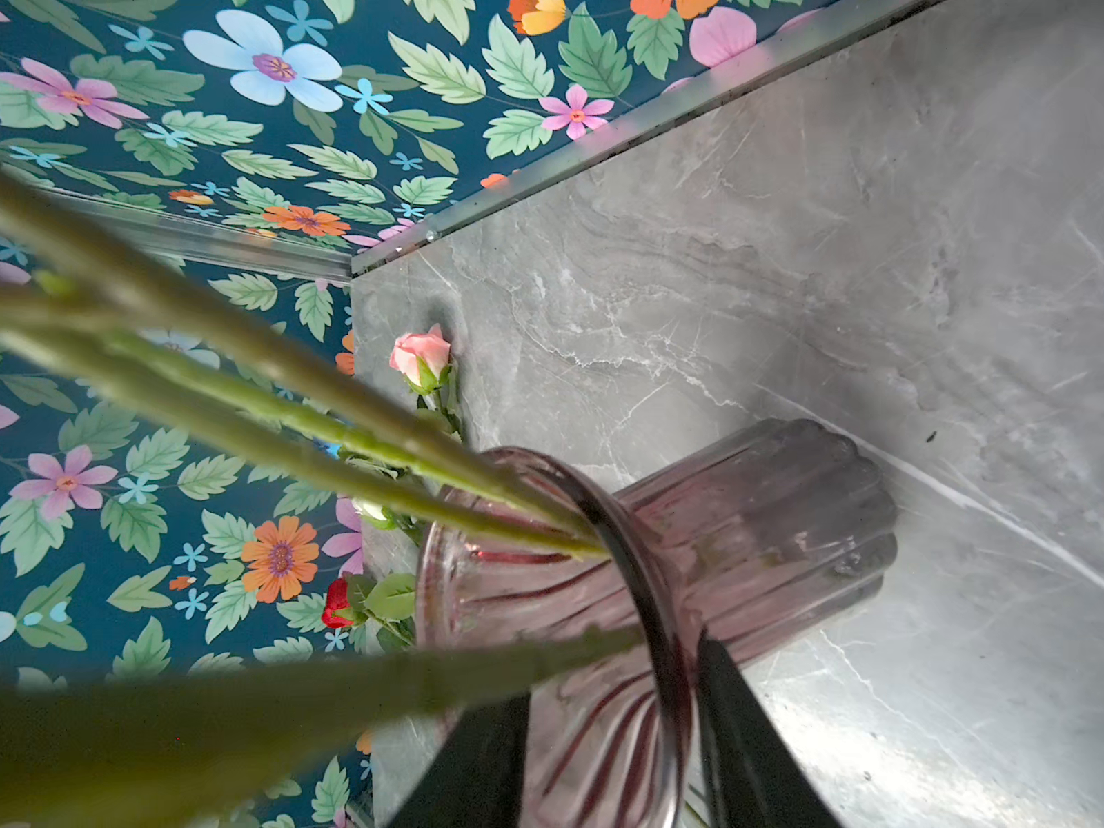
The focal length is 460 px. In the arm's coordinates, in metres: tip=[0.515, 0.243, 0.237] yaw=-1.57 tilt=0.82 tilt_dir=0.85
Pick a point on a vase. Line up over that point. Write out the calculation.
Vase: at (631, 573)
Going straight down, the gripper lands at: (841, 512)
Gap right in the image ≈ 0.003 m
Gap up in the image ≈ 0.016 m (measured in the arm's xy plane; from this camera angle, the point appears below the landing spot)
Image right, in the arm's axes = (cos(yaw), sin(yaw)) = (cos(-1.57), sin(-1.57)) = (0.001, -1.000)
Image up, in the arm's axes = (-sin(yaw), cos(yaw)) = (1.000, 0.001)
Move = gap right × image right + gap up × image up = 0.003 × (0.001, -1.000) + 0.016 × (1.000, 0.001) = (0.016, -0.003) m
Goal = tip + move = (0.515, 0.243) + (0.016, -0.003) = (0.531, 0.240) m
Distance to move = √(0.016² + (-0.003)²) = 0.016 m
Lined up already (within 0.02 m)? 0.016 < 0.02, so yes
